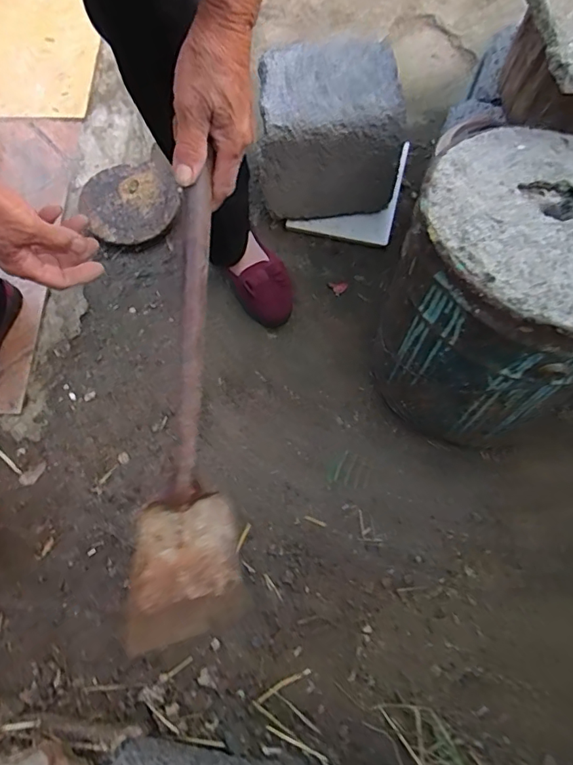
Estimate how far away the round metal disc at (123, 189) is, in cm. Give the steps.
Edge pixels: (88, 228), (176, 184)
Real size ≈ 18.1 cm
Apparent size = √((176 - 88)² + (228 - 184)²) = 98 px
Focal length ≈ 490 px
Distance = focal length · real size / apparent size = 490 · 18.1 / 98 = 90.5 cm
